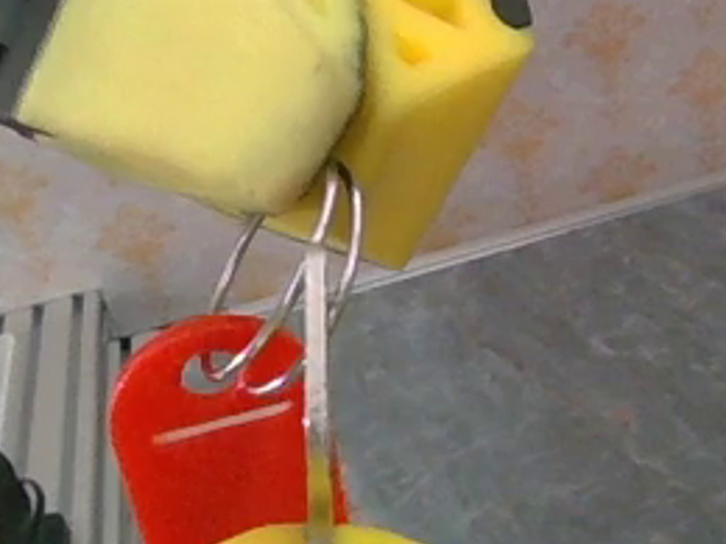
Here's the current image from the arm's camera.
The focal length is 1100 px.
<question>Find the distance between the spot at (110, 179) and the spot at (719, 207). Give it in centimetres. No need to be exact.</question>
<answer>41 cm</answer>
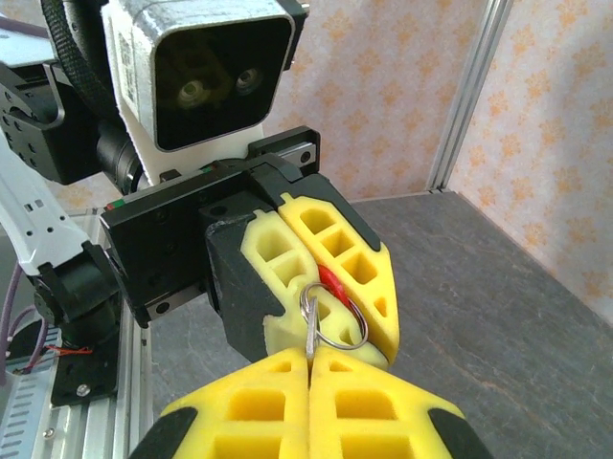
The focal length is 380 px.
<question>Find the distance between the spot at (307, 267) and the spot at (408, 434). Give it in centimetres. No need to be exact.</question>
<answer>7 cm</answer>
